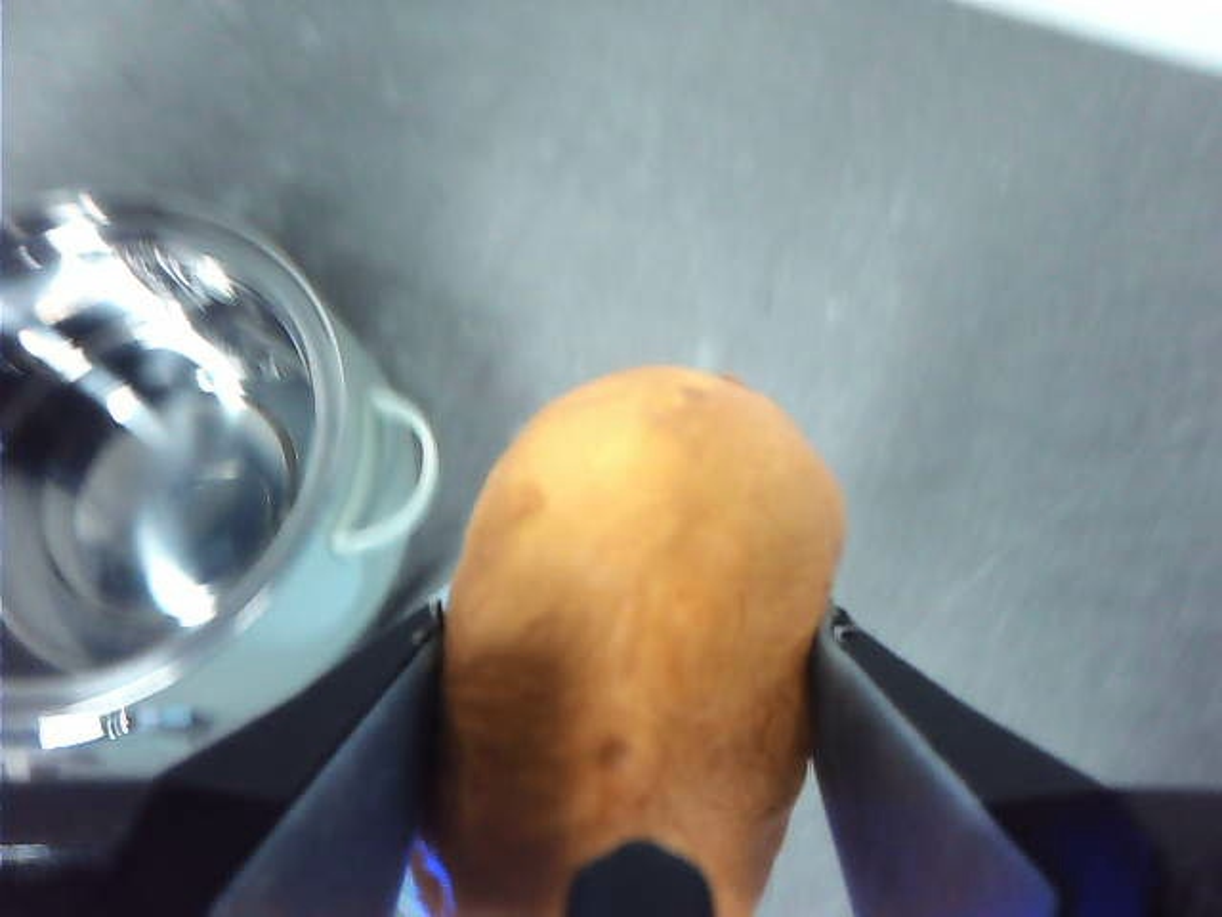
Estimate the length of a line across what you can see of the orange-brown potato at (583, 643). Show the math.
Actual size ~ 4.6 cm
Edge pixels: (448, 622), (803, 679)
Size in pixels = sqrt((803 - 448)**2 + (679 - 622)**2) = 360 px
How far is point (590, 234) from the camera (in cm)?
53.8
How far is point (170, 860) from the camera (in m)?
0.061
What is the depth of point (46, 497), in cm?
44.0
